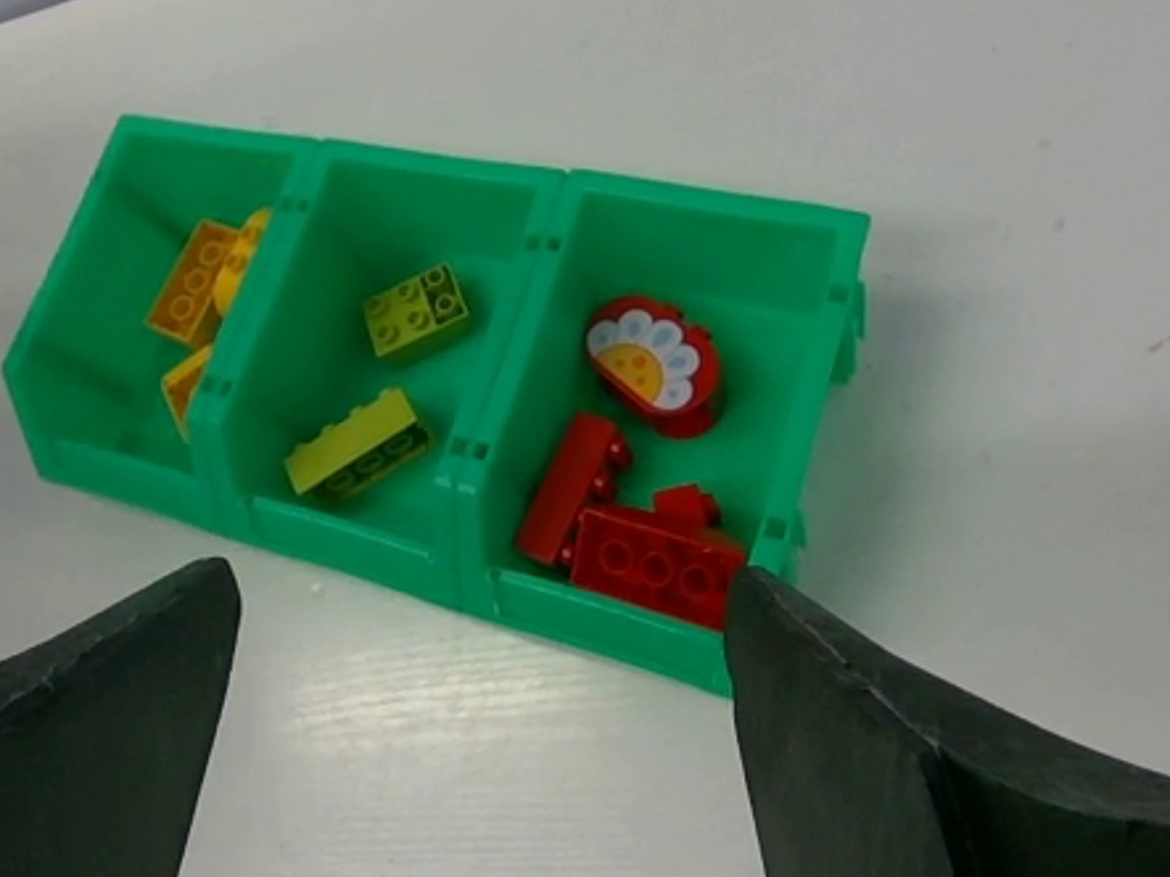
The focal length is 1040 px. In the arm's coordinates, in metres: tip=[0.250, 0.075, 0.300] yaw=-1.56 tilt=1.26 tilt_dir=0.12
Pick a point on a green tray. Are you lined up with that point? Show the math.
Green tray: pixel (386, 558)
Going straight down, the gripper lands at: (754, 759)
Error right in the image ≈ -0.137 m
Error up in the image ≈ 0.080 m
Image right, in the arm's axes = (cos(yaw), sin(yaw)) = (cos(-1.56), sin(-1.56)) = (0.011, -1.000)
Image up, in the arm's axes = (-sin(yaw), cos(yaw)) = (1.000, 0.011)
Move = error right × image right + error up × image up = -0.137 × (0.011, -1.000) + 0.080 × (1.000, 0.011) = (0.078, 0.138) m
Target = tip + move = (0.250, 0.075) + (0.078, 0.138) = (0.328, 0.213) m
Distance to move = √(0.078² + 0.138²) = 0.159 m
Lined up (within 0.02 m)? 0.159 ≥ 0.02, so no
